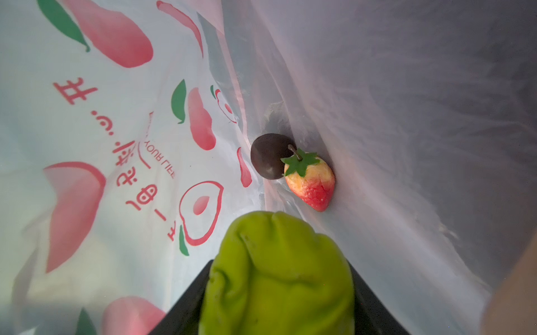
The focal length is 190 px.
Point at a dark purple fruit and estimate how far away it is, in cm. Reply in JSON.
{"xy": [269, 145], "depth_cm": 23.5}
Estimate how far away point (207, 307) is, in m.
0.067
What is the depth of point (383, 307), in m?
0.063
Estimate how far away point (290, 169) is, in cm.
20.6
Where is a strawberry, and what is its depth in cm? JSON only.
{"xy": [310, 178], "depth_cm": 19.3}
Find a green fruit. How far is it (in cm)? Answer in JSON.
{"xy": [280, 289], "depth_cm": 7.1}
